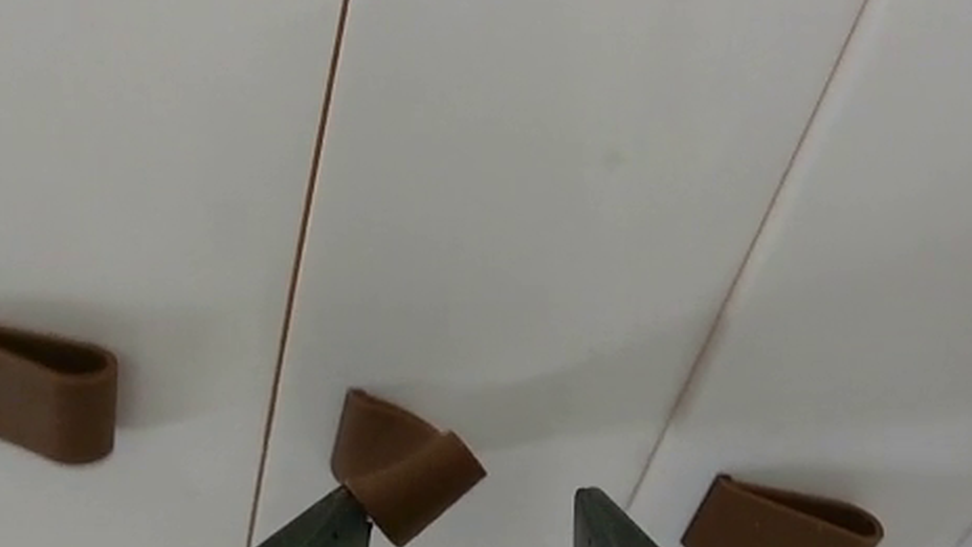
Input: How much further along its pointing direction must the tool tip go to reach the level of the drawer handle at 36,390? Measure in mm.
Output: 9 mm
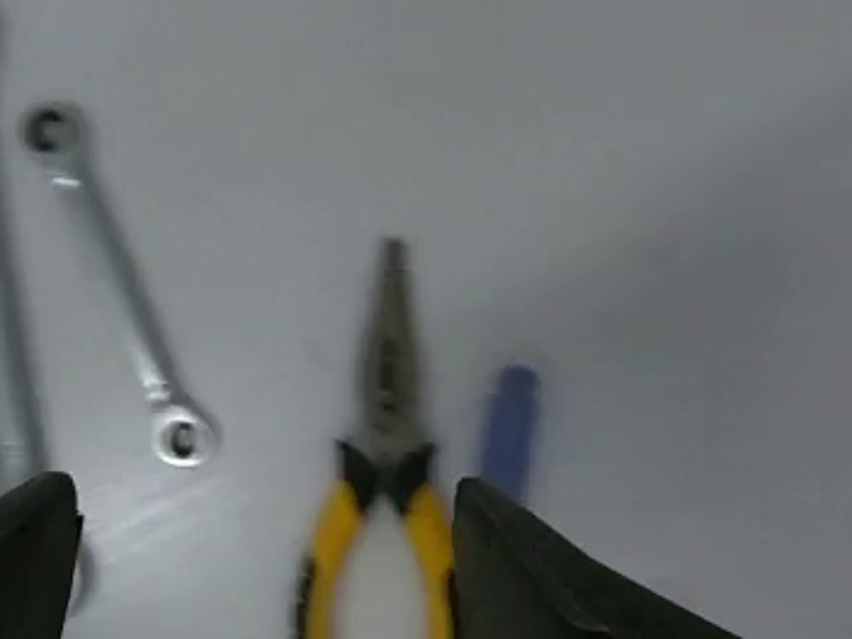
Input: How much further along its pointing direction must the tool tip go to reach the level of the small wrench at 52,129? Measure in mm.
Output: 219 mm
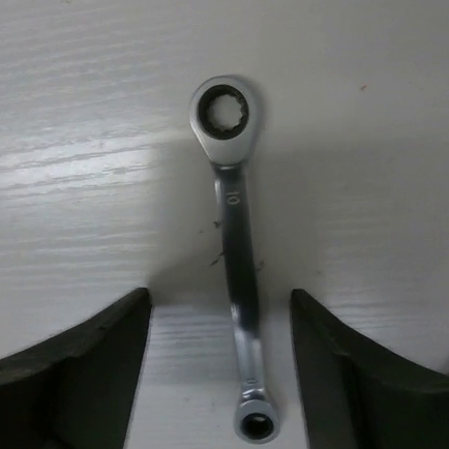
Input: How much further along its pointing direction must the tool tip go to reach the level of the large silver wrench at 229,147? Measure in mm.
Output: 24 mm
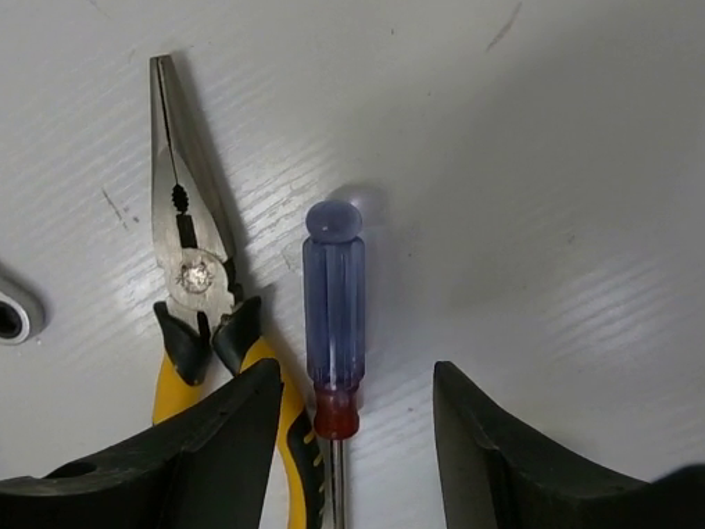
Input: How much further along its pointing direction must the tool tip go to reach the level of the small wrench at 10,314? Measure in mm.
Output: 28 mm
